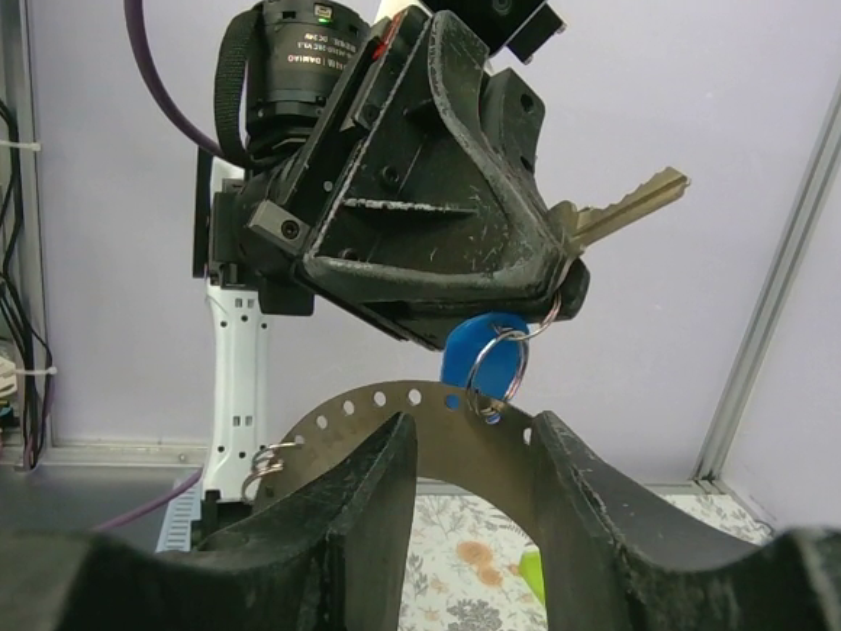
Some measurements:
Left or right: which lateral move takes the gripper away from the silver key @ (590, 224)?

left

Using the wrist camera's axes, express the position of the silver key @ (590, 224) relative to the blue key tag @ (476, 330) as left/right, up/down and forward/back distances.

2.5 cm to the right, 2.3 cm up, 0.8 cm back

